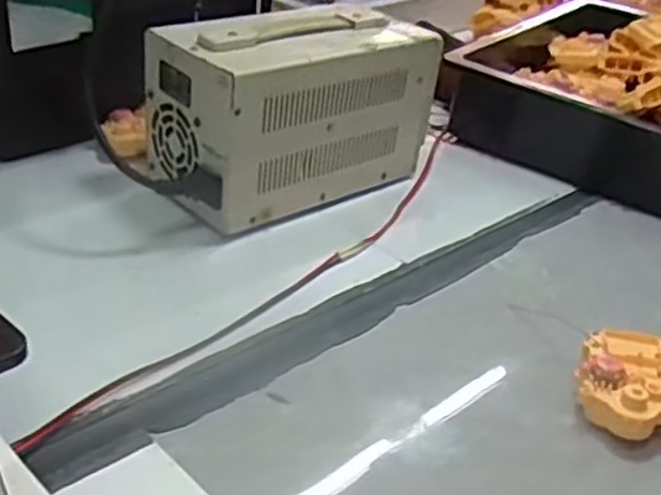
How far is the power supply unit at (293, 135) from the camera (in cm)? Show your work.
Opposite edges: (146, 120), (429, 120)
Actual span ~ 26.8 cm
Apparent span = 429 - 146 = 283 px
Focal length ~ 790 px
Depth = focal length * actual span / apparent span = 790 * 26.8 / 283 = 74.8 cm
